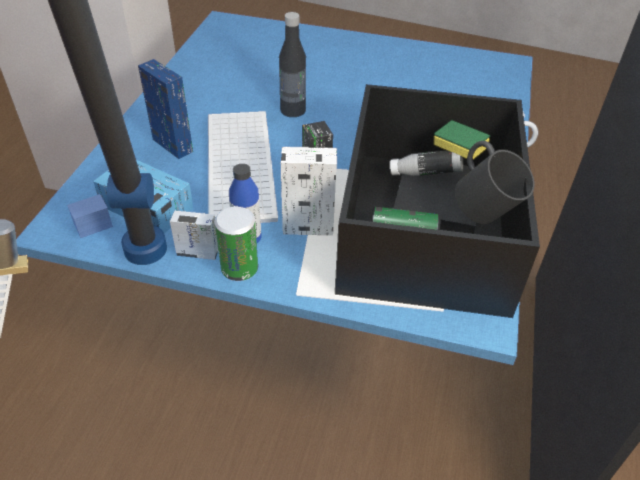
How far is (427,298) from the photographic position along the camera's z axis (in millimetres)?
1057

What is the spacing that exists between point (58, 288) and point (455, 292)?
157.6cm

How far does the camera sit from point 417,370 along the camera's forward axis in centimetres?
195.4

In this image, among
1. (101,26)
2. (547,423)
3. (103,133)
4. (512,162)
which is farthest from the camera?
(101,26)

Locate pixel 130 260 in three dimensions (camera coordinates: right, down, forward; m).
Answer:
(-0.334, 0.036, 1.124)

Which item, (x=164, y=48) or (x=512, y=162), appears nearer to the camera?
(x=512, y=162)

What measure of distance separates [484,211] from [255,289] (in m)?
0.406

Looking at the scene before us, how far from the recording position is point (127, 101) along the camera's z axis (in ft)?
6.893

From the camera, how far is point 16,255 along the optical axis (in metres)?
0.503

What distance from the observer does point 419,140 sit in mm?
1308

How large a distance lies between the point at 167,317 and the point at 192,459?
0.509 m

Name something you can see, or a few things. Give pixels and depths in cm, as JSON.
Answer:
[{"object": "block", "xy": [90, 216], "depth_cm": 115.5}]

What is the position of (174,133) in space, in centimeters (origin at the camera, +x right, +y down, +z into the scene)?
(-29.6, -21.7, 129.8)

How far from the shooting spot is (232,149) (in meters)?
1.350

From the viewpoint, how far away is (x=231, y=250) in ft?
3.441

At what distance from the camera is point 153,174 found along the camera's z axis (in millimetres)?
1209

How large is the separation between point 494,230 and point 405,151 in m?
0.260

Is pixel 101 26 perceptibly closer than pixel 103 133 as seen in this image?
No
